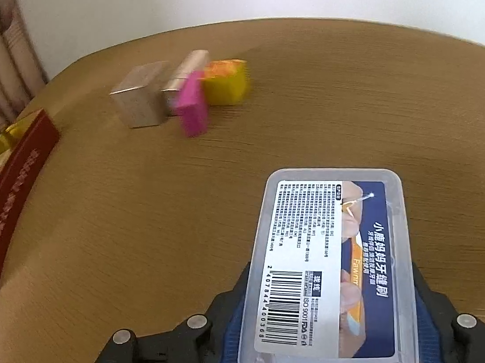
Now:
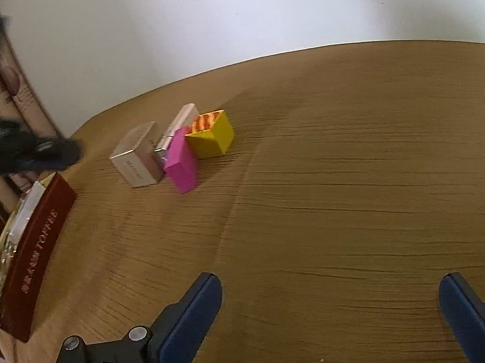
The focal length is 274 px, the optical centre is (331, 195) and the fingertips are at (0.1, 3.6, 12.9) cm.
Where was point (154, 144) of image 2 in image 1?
[161, 85]
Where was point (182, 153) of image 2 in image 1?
[196, 96]
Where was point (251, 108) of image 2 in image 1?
[262, 63]
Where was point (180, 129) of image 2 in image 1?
[193, 72]
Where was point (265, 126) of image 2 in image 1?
[278, 83]
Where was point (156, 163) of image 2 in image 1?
[160, 104]
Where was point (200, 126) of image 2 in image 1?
[215, 72]
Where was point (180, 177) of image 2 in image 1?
[190, 120]
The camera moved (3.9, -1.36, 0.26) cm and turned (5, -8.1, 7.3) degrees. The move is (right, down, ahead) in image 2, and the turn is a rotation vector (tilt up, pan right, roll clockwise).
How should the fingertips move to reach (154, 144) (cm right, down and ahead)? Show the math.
In image 1: (161, 85)
Lens distortion: significant, but it mostly cancels in the depth
Corrected for the turn = (161, 85) rotated by (-5, 8.1, -7.3) degrees = (204, 136)
Shift in x = 204 - 154 = 50 px
Pixels from centre = 204 - 331 = -127 px
Depth = (focal length · move right - pixels from centre · move ahead) / shift = (274 · 3.9 - (-127) · 0.26) / 50 = (1068.6 - (-33.02)) / 50 = 1101.62 / 50 = 22.0 cm
Right of the camera ≈ -16.9 cm
Down from the camera ≈ -4.8 cm
From the fingertips = (right, down, depth) - fingertips = (-16.9, -4.8, 22.0) - (0.1, 3.6, 12.9) = (-17.0, -8.4, 9.1) cm
Between the fingers? no
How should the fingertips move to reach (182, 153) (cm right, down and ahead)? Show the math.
In image 1: (196, 96)
Lens distortion: significant, but it mostly cancels in the depth
Corrected for the turn = (196, 96) rotated by (-5, 8.1, -7.3) degrees = (235, 141)
Shift in x = 235 - 182 = 53 px
Pixels from centre = 235 - 331 = -96 px
Depth = (focal length · move right - pixels from centre · move ahead) / shift = (274 · 3.9 - (-96) · 0.26) / 53 = (1068.6 - (-24.96)) / 53 = 1093.56 / 53 = 20.6 cm
Right of the camera ≈ -12.6 cm
Down from the camera ≈ -3.6 cm
From the fingertips = (right, down, depth) - fingertips = (-12.6, -3.6, 20.6) - (0.1, 3.6, 12.9) = (-12.7, -7.2, 7.7) cm
Between the fingers? no
